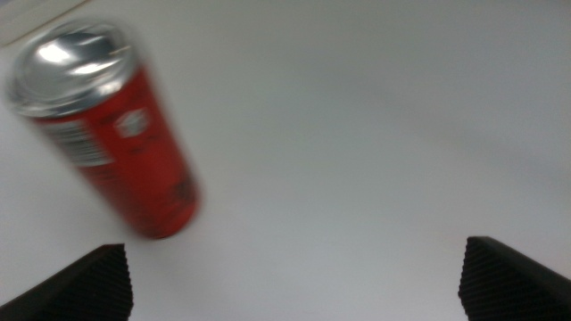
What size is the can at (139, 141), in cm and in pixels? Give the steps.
Real span ≈ 13.7 cm
Endpoints: (36, 38), (197, 200)
Span in pixels = √((197 - 36)² + (200 - 38)²) = 228 px
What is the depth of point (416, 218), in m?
0.28
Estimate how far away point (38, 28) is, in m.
0.44
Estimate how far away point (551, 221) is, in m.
0.29
